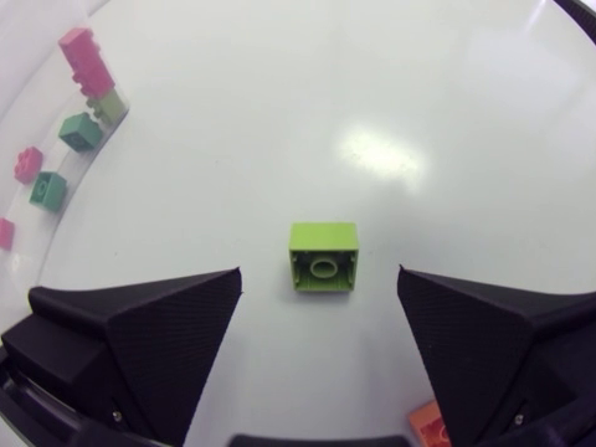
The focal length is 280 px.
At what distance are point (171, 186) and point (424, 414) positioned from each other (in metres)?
0.21

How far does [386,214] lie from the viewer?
164 mm

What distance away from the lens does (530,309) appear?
0.128 ft

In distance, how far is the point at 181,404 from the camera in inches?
2.56

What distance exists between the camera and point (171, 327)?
0.06 metres

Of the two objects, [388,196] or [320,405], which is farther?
[388,196]

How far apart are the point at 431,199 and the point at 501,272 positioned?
69 millimetres

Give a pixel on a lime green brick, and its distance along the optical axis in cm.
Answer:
(323, 257), 13.2 cm

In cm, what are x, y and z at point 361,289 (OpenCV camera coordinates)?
(3.5, 3.8, 15.2)

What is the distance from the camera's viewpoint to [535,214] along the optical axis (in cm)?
15.2

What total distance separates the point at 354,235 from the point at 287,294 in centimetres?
5.4

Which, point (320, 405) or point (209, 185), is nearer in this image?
point (320, 405)

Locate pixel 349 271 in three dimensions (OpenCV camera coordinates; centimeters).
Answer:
(2.6, 2.4, 13.9)

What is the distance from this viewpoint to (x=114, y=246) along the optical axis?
0.17 meters

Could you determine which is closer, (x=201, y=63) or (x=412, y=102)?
(x=412, y=102)

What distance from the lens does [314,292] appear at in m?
0.15

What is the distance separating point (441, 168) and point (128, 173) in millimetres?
232

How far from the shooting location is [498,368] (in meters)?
0.04
